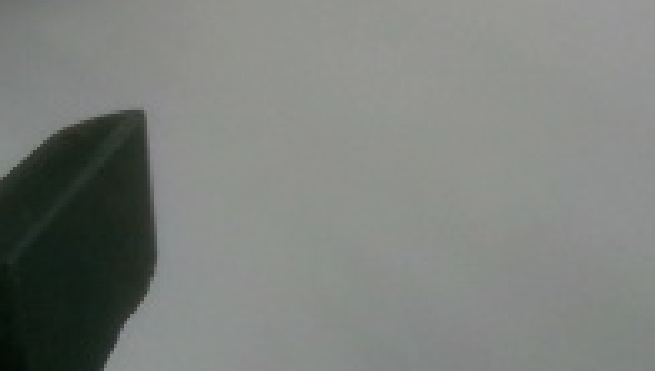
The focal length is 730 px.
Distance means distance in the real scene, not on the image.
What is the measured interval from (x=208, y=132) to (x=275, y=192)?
0.043 meters

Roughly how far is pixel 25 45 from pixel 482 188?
0.708ft

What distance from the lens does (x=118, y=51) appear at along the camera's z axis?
0.323 metres

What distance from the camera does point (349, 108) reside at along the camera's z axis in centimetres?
28.7

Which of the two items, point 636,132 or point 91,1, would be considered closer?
point 636,132

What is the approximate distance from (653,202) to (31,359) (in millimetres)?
221

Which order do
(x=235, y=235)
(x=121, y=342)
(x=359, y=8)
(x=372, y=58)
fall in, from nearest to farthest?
(x=121, y=342)
(x=235, y=235)
(x=372, y=58)
(x=359, y=8)

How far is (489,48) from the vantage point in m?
0.306

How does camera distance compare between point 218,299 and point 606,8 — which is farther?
point 606,8

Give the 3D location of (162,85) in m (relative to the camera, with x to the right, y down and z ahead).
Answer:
(-0.069, -0.042, 0.304)

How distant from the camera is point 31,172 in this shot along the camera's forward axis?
3.29 inches

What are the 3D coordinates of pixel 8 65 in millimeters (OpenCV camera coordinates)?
(-140, -53, 321)

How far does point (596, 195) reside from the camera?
0.816 ft

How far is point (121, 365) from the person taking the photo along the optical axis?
0.221m

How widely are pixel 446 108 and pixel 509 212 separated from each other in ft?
0.181

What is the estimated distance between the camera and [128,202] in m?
0.094

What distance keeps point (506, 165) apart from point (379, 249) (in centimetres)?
5.8

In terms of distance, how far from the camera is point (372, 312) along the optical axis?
0.741ft

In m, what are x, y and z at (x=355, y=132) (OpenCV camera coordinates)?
(0.011, -0.021, 0.278)

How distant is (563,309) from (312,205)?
89 millimetres

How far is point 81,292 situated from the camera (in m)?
0.082

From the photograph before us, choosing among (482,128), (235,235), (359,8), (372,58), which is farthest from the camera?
(359,8)
